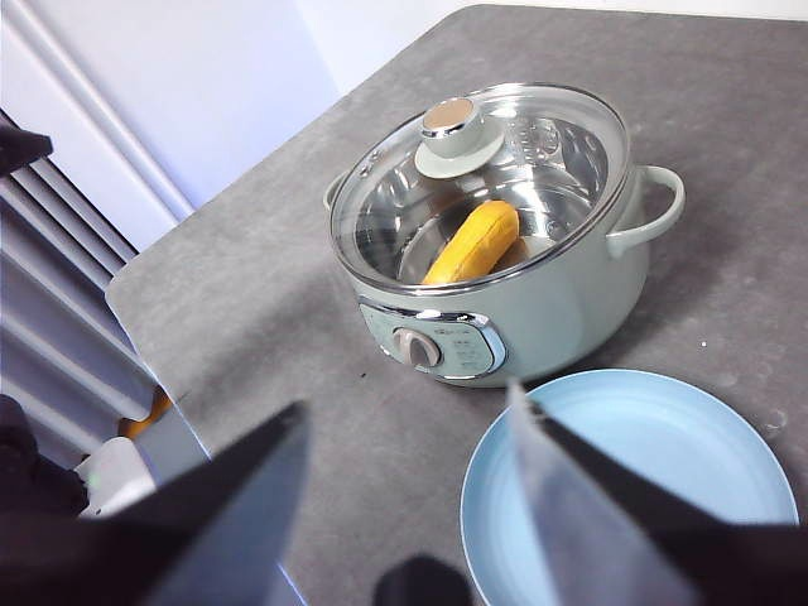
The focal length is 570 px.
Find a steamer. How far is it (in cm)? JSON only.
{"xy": [554, 304], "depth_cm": 38.7}
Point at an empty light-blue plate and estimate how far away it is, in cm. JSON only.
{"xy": [669, 442], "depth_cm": 38.8}
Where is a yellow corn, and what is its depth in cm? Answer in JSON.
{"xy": [470, 243], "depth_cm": 47.5}
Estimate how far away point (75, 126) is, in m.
1.28
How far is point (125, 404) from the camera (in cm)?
162.9
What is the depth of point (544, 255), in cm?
36.4
